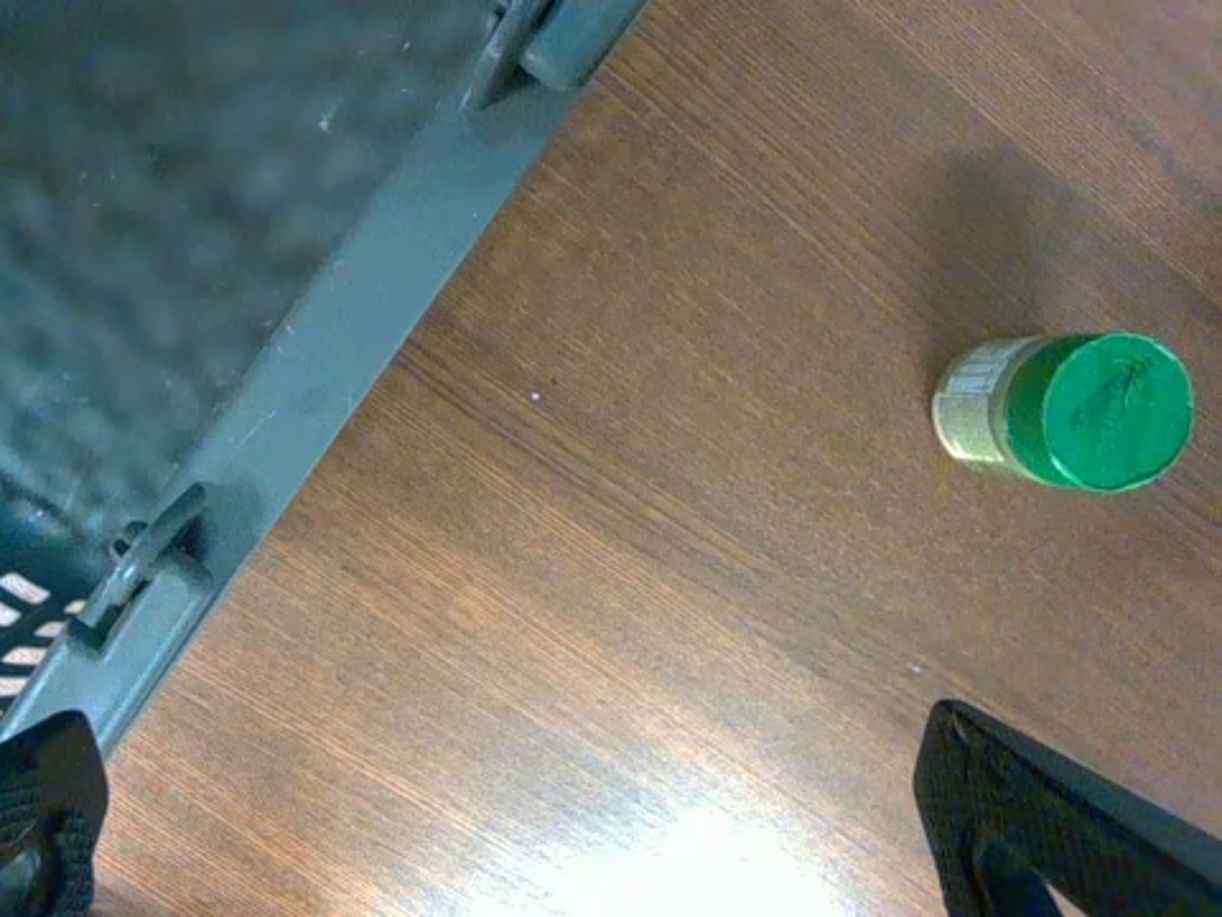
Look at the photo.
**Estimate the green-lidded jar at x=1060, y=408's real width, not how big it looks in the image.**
approximately 2.5 inches

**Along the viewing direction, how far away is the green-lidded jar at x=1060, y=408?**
approximately 13.3 inches

